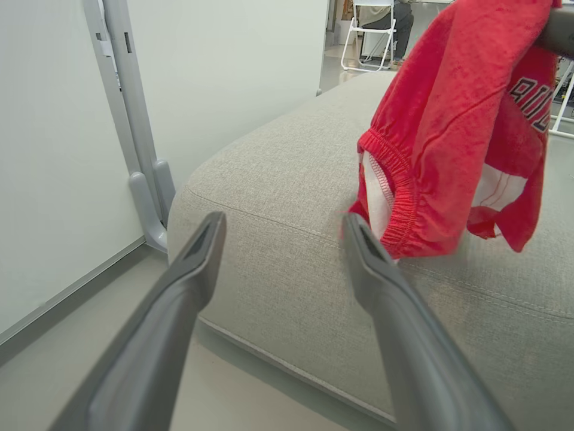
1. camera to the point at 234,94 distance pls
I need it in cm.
86.5
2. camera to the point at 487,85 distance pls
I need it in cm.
17.1
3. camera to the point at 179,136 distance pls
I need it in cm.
72.6
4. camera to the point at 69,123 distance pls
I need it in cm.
49.1
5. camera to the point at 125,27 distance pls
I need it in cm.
53.2
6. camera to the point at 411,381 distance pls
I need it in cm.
6.3
